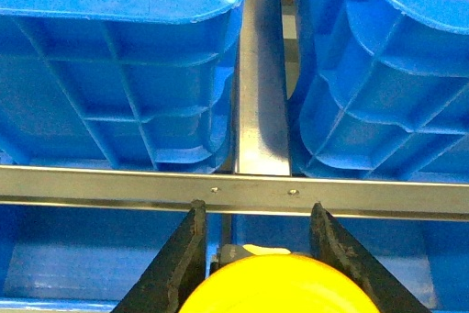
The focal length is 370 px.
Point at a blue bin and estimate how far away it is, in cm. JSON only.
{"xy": [439, 259], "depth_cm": 71.4}
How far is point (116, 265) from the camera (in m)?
0.715
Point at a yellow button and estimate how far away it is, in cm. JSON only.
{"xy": [277, 300], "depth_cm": 6.6}
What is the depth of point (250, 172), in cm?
24.9
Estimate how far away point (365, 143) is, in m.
0.217
